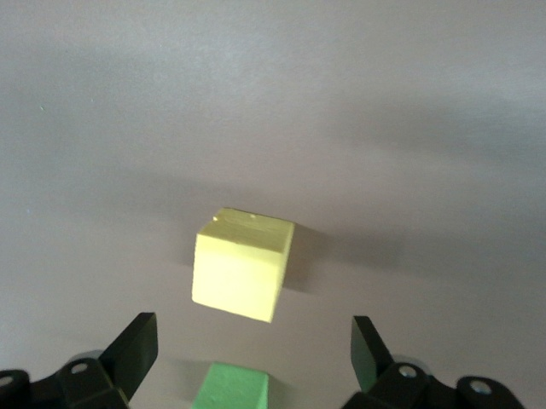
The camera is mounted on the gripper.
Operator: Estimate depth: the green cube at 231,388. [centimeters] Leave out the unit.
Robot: 32.1
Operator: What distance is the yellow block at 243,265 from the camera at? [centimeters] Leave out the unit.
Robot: 23.5
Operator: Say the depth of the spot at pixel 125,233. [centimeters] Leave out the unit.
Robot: 31.6
